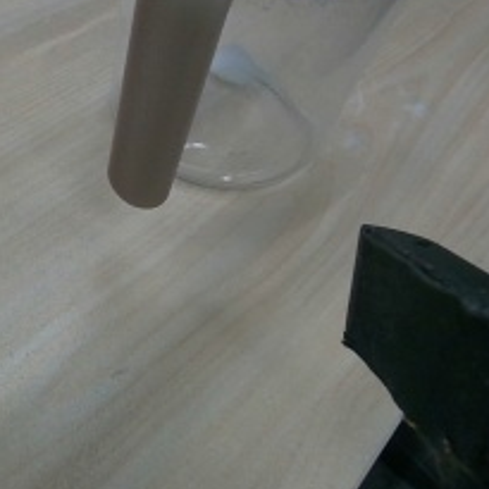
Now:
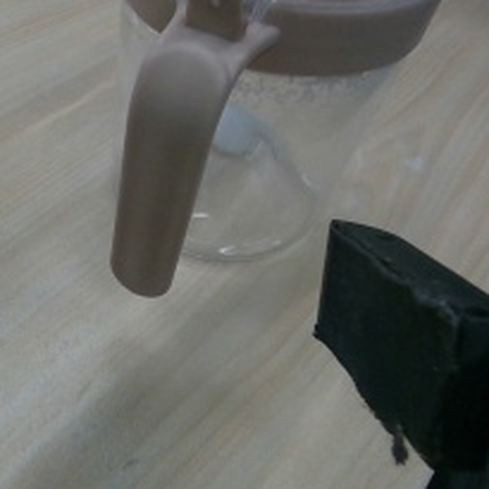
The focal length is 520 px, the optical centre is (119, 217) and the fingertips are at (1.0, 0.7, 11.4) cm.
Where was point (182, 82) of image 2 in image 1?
out of view
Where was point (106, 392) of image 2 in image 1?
[96, 305]
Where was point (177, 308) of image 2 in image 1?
[172, 230]
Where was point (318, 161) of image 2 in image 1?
[321, 90]
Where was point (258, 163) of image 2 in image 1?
[258, 95]
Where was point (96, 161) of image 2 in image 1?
[96, 86]
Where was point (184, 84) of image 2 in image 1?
out of view
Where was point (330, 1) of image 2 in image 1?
out of view
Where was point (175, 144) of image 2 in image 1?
[184, 29]
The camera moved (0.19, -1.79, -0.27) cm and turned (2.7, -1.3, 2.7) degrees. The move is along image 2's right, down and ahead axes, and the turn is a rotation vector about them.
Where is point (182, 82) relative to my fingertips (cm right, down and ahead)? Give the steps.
Same point in image 1: out of view, so can't triangulate
Depth ≈ 10.1 cm
Right of the camera = (x - centre x) * depth / focal length = (182 - 119) * 10.1 / 520 = 1.2 cm
Down from the camera = (y - centre y) * depth / focal length = (82 - 217) * 10.1 / 520 = -2.6 cm
From the fingertips = (right, down, depth) - fingertips = (1.2, -2.6, 10.1) - (1.0, 0.7, 11.4) = (0.2, -3.3, -1.3) cm
Would closing now pinch that exact spot? no
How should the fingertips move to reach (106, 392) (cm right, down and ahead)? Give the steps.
Same point in image 1: (96, 305)
Lens distortion: small
Without the rotation = (96, 305) rotated by (-2.7, 1.3, -2.7) degrees = (112, 331)
Shift in y = 331 - 392 = -61 px
Pixels from centre = 331 - 217 = 114 px
Depth = (focal length * move down - pixels from centre * move ahead) / shift = (520 * (-1.79) - 114 * (-0.27)) / (-61) = (-930.8 - (-30.78)) / (-61) = -900.02 / (-61) = 14.8 cm
Right of the camera = (x - centre x) * depth / focal length = (106 - 119) * 14.8 / 520 = -0.4 cm
Down from the camera = (y - centre y) * depth / focal length = (392 - 217) * 14.8 / 520 = 5.0 cm
From the fingertips = (right, down, depth) - fingertips = (-0.4, 5.0, 14.8) - (1.0, 0.7, 11.4) = (-1.4, 4.3, 3.4) cm
Would closing now pinch that exact spot? no
